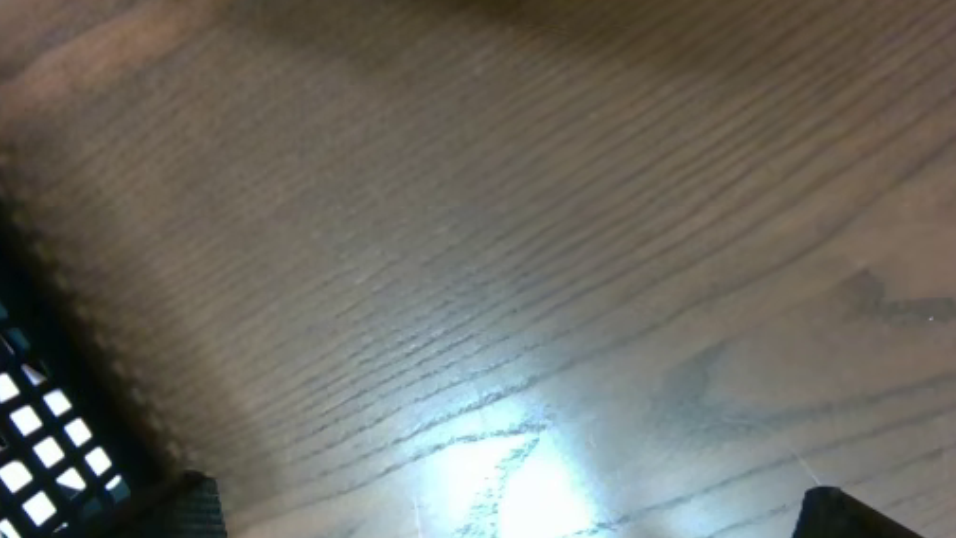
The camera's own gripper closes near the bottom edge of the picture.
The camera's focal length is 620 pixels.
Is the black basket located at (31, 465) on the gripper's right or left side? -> left
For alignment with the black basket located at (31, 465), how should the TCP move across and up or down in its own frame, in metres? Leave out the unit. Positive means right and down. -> (-0.143, 0.050)
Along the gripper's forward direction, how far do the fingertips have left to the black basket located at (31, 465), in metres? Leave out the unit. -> 0.074
